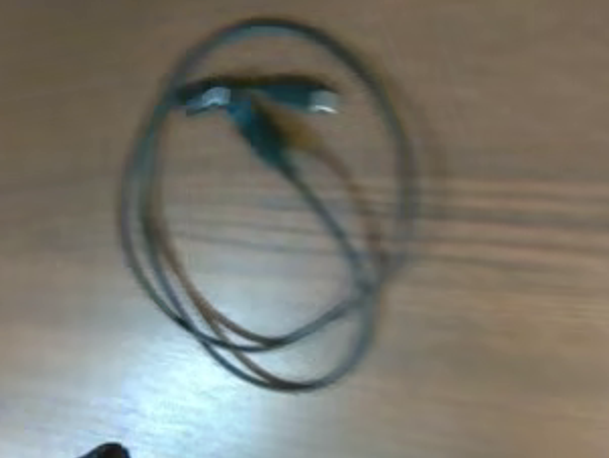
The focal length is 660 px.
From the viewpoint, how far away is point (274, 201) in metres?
0.324

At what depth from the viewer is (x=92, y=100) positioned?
0.371 metres

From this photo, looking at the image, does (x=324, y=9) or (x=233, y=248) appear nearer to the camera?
(x=324, y=9)

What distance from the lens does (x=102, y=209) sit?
1.278ft

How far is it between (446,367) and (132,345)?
20.0 cm

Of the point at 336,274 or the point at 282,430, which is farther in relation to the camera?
the point at 282,430

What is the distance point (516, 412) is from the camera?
0.929ft

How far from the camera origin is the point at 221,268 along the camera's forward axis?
0.353 meters

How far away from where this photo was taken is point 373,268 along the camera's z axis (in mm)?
304

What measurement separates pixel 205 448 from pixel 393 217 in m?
0.198

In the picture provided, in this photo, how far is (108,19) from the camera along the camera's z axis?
35.1 centimetres

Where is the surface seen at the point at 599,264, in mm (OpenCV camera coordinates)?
(117, 14, 248)

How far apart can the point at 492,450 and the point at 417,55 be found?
0.180 m

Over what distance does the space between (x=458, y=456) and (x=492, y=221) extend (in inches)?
4.64

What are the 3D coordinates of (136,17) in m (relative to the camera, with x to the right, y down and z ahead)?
(-0.083, -0.106, 0.341)

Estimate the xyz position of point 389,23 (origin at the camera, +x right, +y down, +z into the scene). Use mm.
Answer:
(36, -85, 271)

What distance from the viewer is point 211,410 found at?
385 mm

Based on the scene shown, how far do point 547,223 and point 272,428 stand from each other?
0.634 feet

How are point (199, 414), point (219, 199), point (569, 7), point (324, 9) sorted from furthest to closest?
point (199, 414) > point (219, 199) > point (324, 9) > point (569, 7)

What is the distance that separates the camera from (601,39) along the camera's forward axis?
0.229m

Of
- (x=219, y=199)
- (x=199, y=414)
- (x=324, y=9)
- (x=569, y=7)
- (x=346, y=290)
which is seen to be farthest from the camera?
(x=199, y=414)

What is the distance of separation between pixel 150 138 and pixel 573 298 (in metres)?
0.227

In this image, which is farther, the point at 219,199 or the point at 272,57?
the point at 219,199
